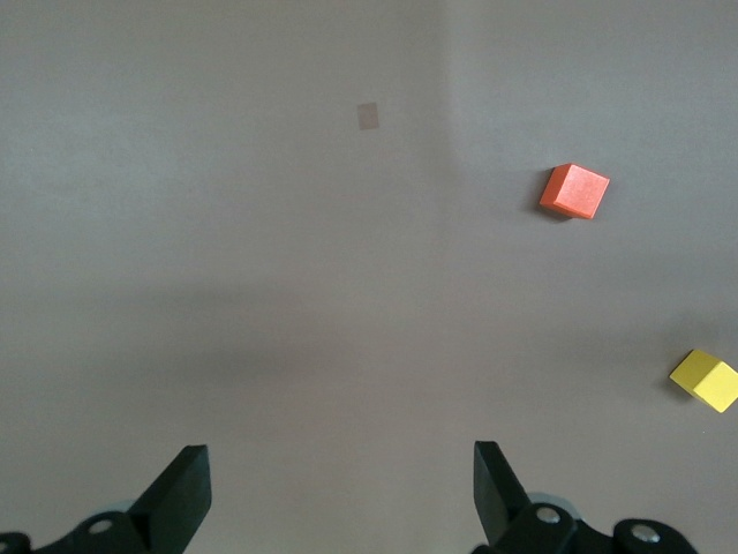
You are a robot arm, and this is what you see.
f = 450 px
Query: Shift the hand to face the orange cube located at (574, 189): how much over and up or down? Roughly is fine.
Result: right 9 inches; up 5 inches
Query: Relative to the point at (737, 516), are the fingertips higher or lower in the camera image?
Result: higher
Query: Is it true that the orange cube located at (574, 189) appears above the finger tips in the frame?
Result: yes
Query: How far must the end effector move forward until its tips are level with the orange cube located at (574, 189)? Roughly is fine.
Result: 14 inches
